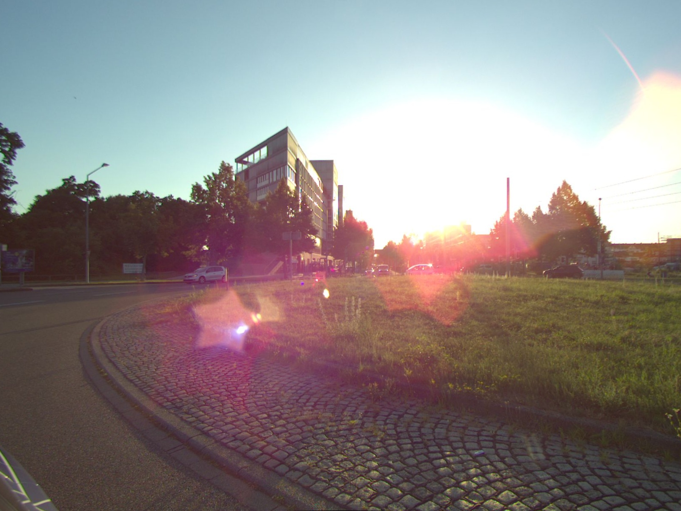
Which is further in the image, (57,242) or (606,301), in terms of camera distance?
(57,242)

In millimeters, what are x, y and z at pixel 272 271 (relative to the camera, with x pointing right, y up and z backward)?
(-12216, -2714, -76814)

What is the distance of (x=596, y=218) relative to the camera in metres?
64.6

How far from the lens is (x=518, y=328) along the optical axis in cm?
754

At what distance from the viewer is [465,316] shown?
8.88 m

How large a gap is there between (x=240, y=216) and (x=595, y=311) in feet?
140

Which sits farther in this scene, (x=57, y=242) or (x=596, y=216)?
(x=596, y=216)

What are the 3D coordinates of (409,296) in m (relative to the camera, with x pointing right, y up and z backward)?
(2.20, -1.27, -13.62)

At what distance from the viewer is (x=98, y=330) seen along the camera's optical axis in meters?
9.30

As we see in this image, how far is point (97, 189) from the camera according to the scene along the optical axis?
236 ft

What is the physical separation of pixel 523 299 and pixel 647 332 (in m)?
5.38

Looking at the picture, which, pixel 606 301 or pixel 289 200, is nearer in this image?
pixel 606 301

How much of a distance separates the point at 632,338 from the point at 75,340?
9.57 m

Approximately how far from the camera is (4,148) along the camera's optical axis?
1634 inches

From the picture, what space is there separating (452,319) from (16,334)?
9309 mm

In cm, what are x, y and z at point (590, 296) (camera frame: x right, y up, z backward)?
(711, -114, -1203)

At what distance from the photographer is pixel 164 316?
36.9ft

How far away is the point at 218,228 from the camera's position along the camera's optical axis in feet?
148

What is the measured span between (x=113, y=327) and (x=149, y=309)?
4.02 m

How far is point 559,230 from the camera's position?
218 feet

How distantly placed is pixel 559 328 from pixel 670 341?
1.60 meters

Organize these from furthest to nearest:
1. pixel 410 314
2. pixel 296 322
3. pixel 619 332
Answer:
pixel 410 314 > pixel 296 322 > pixel 619 332

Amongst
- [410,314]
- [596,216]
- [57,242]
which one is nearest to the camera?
[410,314]
